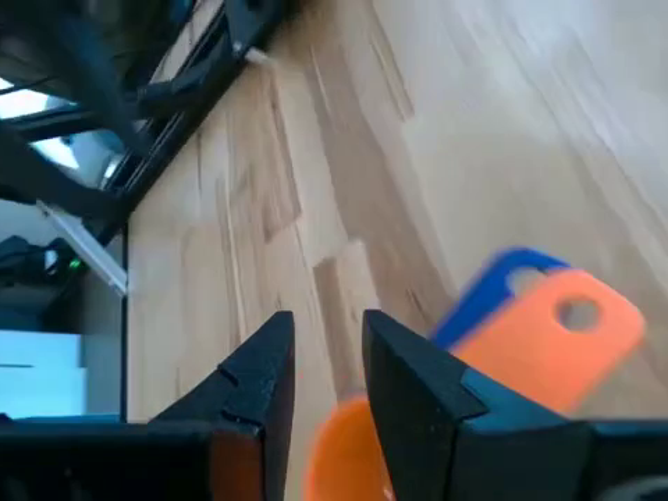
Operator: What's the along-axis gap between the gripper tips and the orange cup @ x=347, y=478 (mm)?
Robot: The orange cup @ x=347, y=478 is 43 mm ahead.
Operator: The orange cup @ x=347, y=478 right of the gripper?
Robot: Yes.
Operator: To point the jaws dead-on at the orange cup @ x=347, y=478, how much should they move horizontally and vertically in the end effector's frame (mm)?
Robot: It's 13 mm right and 95 mm down in the gripper's frame.
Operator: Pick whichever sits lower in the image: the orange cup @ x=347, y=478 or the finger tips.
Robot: In the image, the orange cup @ x=347, y=478 appears lower than the finger tips.
